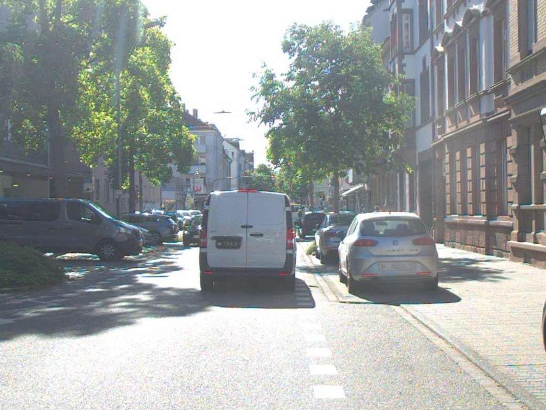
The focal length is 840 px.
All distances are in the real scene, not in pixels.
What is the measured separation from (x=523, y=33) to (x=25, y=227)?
1634 centimetres

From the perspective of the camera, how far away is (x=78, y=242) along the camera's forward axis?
2747 cm

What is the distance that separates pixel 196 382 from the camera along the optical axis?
7.47 metres

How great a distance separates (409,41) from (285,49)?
12306 mm

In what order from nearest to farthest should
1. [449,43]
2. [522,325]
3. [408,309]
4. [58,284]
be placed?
[522,325], [408,309], [58,284], [449,43]

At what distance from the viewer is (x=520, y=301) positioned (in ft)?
44.7

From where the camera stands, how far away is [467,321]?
37.2 ft

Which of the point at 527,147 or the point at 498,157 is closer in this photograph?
the point at 527,147

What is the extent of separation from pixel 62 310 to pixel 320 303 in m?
4.13

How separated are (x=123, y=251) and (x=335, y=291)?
41.5 ft

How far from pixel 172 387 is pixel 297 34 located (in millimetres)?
25083

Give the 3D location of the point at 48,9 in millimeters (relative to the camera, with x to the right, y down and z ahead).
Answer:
(-8752, -7284, 33384)

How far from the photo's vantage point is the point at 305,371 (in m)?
7.96

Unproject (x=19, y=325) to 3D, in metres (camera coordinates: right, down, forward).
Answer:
(-3.46, 1.56, 11.71)

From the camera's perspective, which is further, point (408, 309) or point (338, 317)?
point (408, 309)

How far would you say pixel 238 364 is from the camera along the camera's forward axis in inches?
327

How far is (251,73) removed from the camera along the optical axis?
3200 centimetres

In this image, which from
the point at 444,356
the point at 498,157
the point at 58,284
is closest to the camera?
the point at 444,356

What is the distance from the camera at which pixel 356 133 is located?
99.1 feet

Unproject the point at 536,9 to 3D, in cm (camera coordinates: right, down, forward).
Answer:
(675, -478, 2129)

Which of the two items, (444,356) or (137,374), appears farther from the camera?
(444,356)

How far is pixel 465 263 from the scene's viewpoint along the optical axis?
22.4 m

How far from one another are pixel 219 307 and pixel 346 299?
2.54 meters
